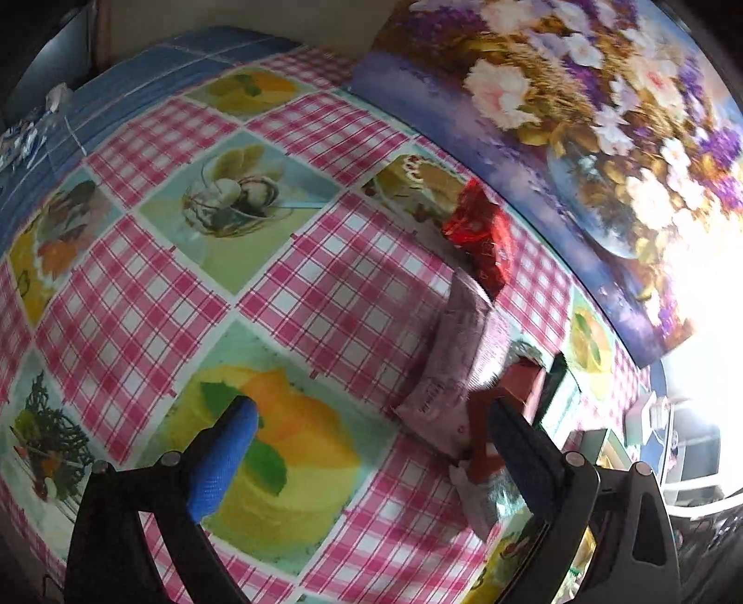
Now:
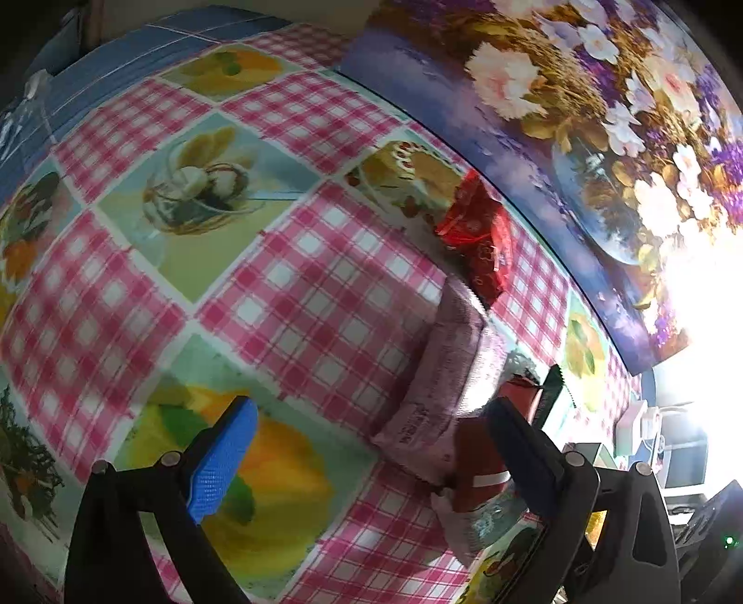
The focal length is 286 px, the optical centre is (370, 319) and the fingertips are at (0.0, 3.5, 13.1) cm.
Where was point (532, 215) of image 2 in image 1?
[533, 218]
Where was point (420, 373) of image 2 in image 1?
[434, 352]
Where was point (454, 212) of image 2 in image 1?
[458, 215]
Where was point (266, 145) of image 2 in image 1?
[291, 160]
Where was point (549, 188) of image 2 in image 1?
[547, 192]
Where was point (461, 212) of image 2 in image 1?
[464, 215]
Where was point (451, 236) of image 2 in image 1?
[456, 235]
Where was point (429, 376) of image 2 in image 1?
[442, 353]
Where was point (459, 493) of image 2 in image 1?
[474, 463]
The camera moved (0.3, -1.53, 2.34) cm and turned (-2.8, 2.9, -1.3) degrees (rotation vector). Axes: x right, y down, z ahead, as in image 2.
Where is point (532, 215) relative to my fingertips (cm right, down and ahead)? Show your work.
In image 1: (533, 218)
Lens distortion: too large to triangulate
Depth by eye ≈ 25.2 cm
Right of the camera ≈ 17.1 cm
Down from the camera ≈ -10.9 cm
Offset = (right, down, depth) − fingertips = (17.1, -10.9, 25.2) − (0.0, 3.5, 13.1) = (17.1, -14.4, 12.1) cm
Between the fingers? no
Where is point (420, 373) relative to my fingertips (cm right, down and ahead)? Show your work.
In image 1: (434, 352)
Lens distortion: small
With the camera's turn undone = (434, 352) rotated by (2.8, -2.9, 1.3) degrees = (418, 339)
Parallax in y = 339 − 373 = -34 px
Pixels from centre = 339 − 319 = 20 px
Depth = (focal length × move down − pixels from centre × move ahead) / parallax = (286 × (-1.53) − 20 × 2.34) / (-34) = (-437.58 − 46.8) / (-34) = -484.38 / (-34) = 14.2 cm
Right of the camera = (x − centre x) × depth / focal length = (420 − 370) × 14.2 / 286 = 2.5 cm
Down from the camera = (y − centre y) × depth / focal length = (373 − 319) × 14.2 / 286 = 2.7 cm
Offset = (right, down, depth) − fingertips = (2.5, 2.7, 14.2) − (0.0, 3.5, 13.1) = (2.5, -0.8, 1.1) cm
Between the fingers? maybe
